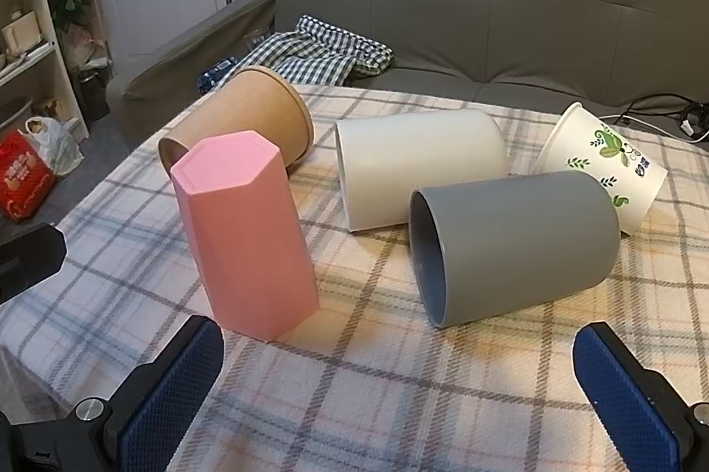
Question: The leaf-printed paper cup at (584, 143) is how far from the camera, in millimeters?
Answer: 253 mm

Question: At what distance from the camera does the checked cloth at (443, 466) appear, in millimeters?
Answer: 159 mm

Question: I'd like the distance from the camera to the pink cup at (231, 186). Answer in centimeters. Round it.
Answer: 16 cm

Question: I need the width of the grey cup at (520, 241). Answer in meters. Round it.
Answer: 0.06 m

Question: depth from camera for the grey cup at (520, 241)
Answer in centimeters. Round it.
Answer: 19 cm

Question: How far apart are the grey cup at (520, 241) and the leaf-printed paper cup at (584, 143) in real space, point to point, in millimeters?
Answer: 109 mm

